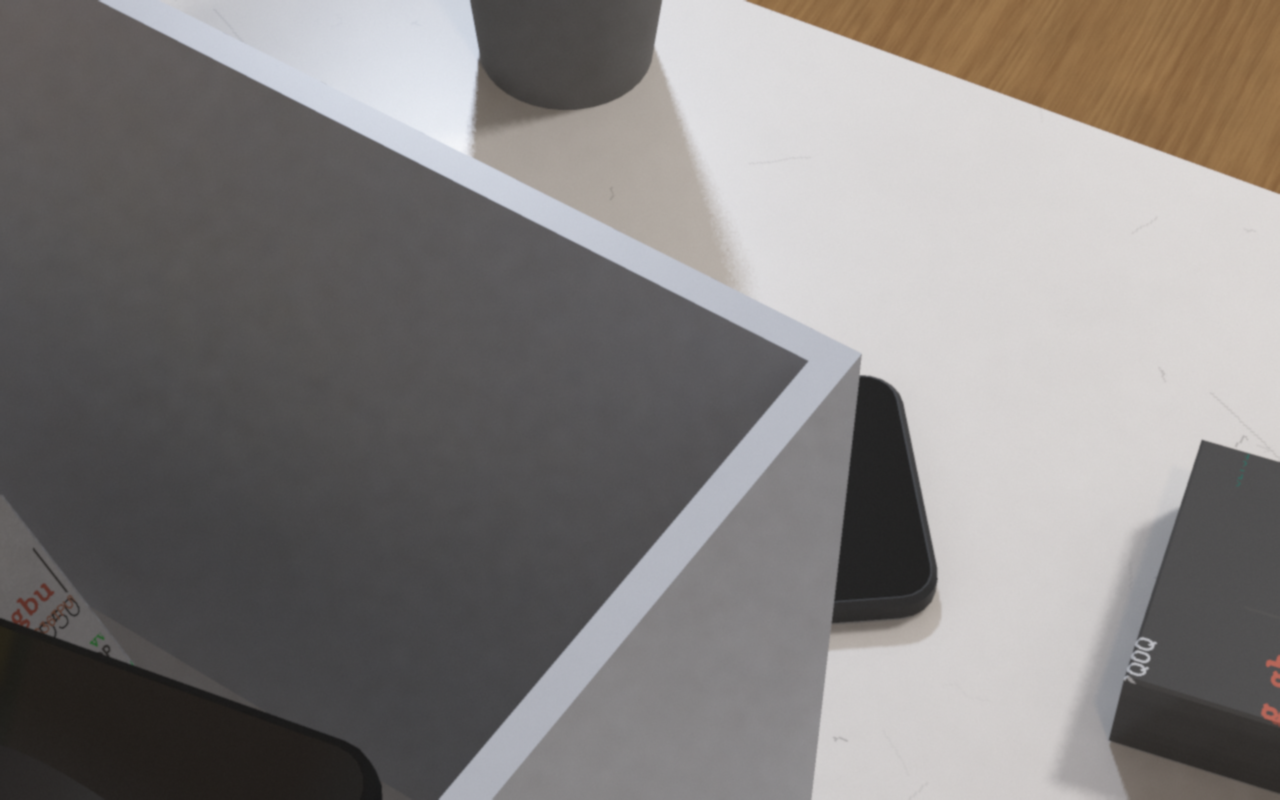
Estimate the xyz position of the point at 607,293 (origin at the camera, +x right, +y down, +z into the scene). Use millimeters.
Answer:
(-6, -18, 510)

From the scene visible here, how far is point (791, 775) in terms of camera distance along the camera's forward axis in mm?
573

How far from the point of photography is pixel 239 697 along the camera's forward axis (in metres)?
0.705

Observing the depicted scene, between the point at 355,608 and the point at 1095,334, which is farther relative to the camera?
the point at 1095,334

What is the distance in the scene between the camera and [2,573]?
60.1 centimetres

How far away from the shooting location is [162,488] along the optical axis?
0.657 meters

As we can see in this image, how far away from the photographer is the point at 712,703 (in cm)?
50.7

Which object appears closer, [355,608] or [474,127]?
[355,608]

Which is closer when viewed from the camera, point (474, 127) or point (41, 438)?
point (41, 438)

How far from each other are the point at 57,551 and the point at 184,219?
0.162 metres

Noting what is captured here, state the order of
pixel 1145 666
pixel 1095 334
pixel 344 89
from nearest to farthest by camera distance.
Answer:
pixel 1145 666, pixel 1095 334, pixel 344 89

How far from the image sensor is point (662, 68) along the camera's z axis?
850 millimetres

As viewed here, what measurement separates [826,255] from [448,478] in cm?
24.5

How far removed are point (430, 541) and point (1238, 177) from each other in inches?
49.18

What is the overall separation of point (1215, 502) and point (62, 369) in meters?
0.276

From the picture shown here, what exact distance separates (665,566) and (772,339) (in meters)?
0.050

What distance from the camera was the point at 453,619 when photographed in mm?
619

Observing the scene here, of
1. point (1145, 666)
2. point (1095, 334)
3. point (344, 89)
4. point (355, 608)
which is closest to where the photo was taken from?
point (355, 608)

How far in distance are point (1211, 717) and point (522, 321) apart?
23.3 cm

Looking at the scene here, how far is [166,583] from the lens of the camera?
688 millimetres

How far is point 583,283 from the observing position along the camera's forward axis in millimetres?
512

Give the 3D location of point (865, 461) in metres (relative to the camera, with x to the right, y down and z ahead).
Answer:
(0.057, 0.015, 0.748)

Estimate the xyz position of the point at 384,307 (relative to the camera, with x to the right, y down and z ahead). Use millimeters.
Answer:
(-48, -17, 554)
